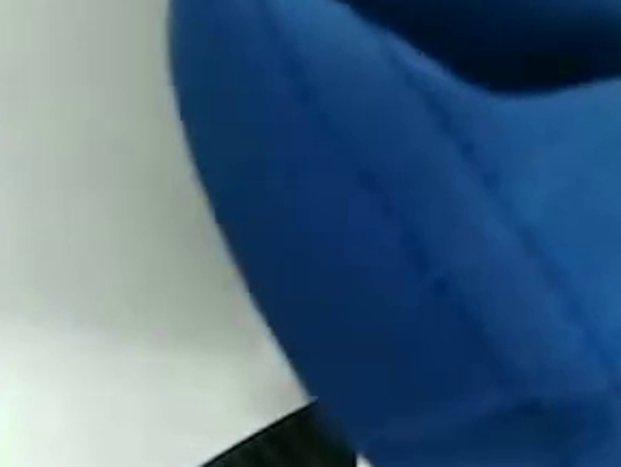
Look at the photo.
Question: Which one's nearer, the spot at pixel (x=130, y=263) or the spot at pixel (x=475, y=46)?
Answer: It looks like the spot at pixel (x=475, y=46) is nearer.

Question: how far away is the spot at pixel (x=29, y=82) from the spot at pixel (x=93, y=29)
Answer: Approximately 0.4 inches.

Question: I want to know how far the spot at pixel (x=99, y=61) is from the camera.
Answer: It's 4.9 inches away.

